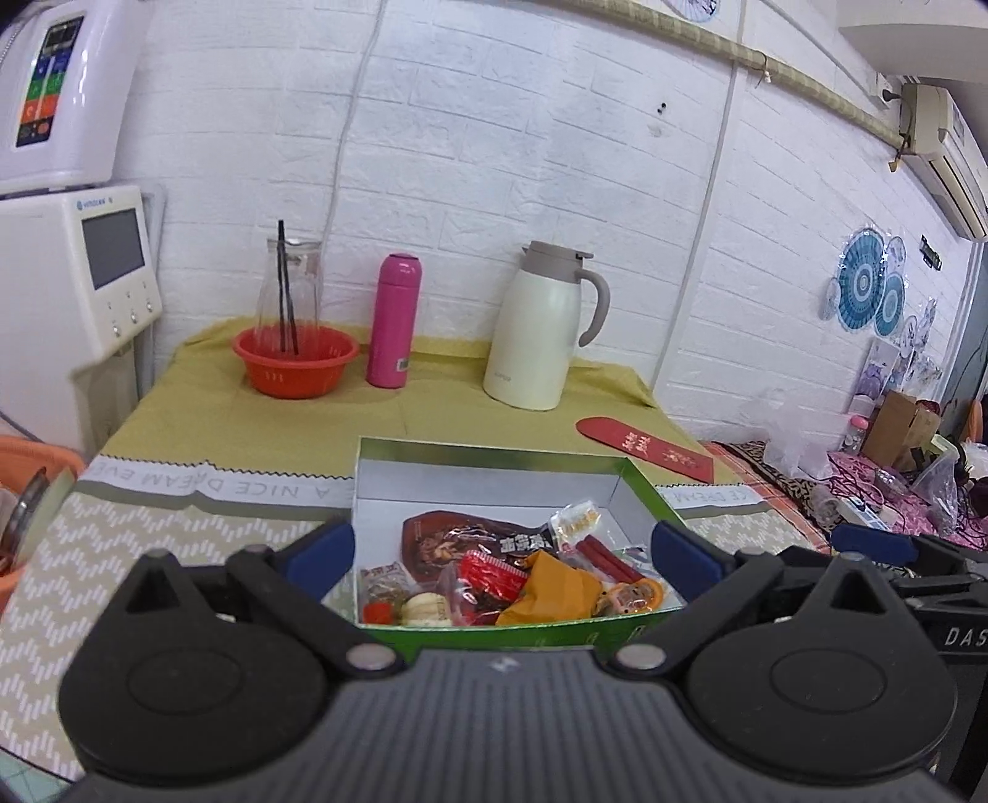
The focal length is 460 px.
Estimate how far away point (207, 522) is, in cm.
32.9
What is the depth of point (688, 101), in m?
0.688
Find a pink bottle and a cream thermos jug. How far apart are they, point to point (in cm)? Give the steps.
Pink bottle: pixel (394, 322), depth ~ 65.0 cm
Cream thermos jug: pixel (538, 328), depth ~ 69.1 cm
Gap across the image ~ 21.2 cm
Depth gap = 69.1 - 65.0 = 4.1 cm
Total distance = sqrt(gap across the image**2 + depth gap**2) = sqrt(21.2**2 + 4.1**2) = 21.6 cm
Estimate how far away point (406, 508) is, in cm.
42.7
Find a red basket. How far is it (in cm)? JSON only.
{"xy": [297, 365], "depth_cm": 53.0}
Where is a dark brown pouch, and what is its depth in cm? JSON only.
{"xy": [457, 538], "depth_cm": 37.5}
